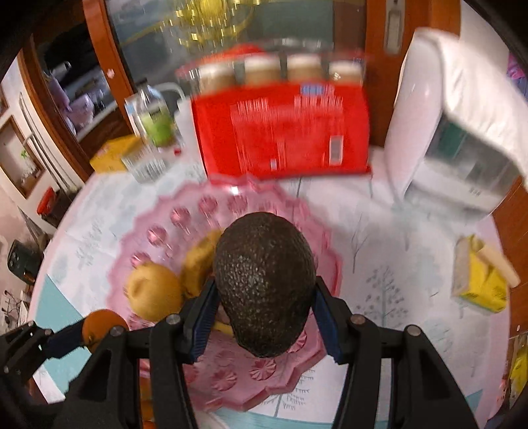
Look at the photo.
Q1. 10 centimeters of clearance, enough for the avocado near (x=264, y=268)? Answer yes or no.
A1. yes

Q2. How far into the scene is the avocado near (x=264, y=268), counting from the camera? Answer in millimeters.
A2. Close to 89 millimeters.

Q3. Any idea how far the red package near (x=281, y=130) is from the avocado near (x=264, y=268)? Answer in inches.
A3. Estimated: 9.5 inches.

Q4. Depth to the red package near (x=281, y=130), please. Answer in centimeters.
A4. I'd say 26.7 centimeters.

